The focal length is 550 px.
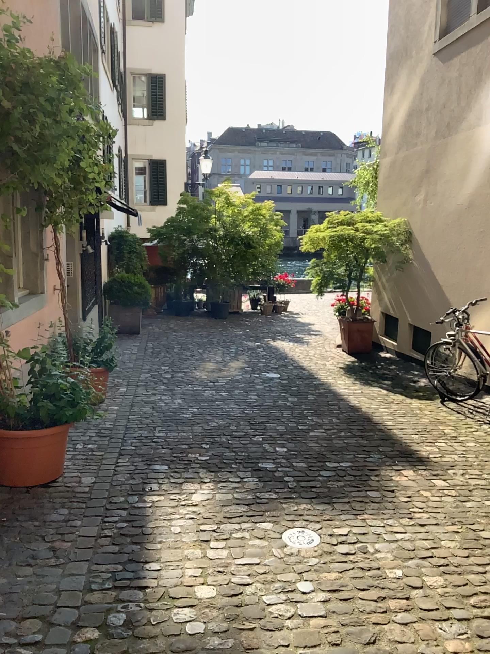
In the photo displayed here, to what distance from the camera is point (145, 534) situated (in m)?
2.73

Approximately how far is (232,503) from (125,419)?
1.85 m

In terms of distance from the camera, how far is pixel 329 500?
320 centimetres

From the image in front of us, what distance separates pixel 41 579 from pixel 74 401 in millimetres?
1312

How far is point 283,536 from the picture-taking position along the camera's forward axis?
2.74m

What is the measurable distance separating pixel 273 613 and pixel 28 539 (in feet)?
4.22

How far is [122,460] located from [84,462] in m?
0.25

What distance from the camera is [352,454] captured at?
4027 mm

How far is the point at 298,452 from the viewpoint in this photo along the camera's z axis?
403cm

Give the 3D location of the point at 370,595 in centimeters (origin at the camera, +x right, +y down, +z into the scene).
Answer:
(52, 113, 229)

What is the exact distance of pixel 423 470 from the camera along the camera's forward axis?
3768 millimetres

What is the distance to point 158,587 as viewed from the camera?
228 cm

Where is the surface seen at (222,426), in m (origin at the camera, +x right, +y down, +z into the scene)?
(-0.20, 0.85, 4.58)

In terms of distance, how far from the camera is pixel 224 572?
7.89 ft

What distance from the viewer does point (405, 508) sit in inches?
123

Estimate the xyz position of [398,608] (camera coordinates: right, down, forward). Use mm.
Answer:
(615, 1143, 2211)
